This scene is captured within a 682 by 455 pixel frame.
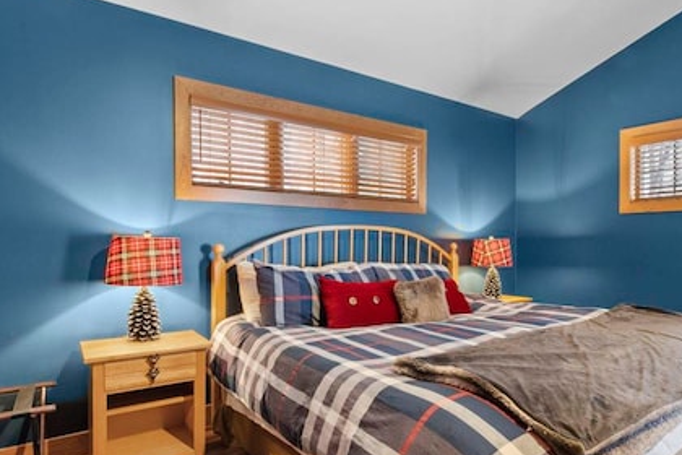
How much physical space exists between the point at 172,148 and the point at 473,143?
8.59 ft

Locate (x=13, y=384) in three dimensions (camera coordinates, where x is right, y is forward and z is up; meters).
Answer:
(-1.58, 2.45, -0.78)

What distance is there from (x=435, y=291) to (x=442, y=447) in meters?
1.70

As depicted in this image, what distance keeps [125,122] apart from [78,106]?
22cm

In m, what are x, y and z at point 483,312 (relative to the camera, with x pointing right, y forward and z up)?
(0.93, 2.86, -0.56)

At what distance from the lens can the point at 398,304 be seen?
2.69 m

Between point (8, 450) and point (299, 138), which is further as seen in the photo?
point (299, 138)

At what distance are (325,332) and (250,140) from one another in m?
1.46

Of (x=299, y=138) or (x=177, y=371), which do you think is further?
(x=299, y=138)

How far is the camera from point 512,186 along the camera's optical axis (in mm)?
4541

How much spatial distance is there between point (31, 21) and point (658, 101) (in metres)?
4.21

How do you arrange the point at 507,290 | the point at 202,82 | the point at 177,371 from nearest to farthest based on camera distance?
the point at 177,371, the point at 202,82, the point at 507,290

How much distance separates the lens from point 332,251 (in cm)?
337

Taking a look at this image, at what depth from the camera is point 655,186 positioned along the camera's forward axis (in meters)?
3.51

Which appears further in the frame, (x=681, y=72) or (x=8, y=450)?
(x=681, y=72)

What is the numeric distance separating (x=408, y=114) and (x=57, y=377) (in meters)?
2.94

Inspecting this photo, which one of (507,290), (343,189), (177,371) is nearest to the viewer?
(177,371)

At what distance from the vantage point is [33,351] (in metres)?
2.50

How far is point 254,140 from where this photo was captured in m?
3.16

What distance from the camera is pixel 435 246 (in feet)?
12.6

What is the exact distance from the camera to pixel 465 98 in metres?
4.09

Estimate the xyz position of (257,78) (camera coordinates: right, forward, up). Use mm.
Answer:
(-521, 3155, 965)

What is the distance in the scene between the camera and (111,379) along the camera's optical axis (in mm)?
2178
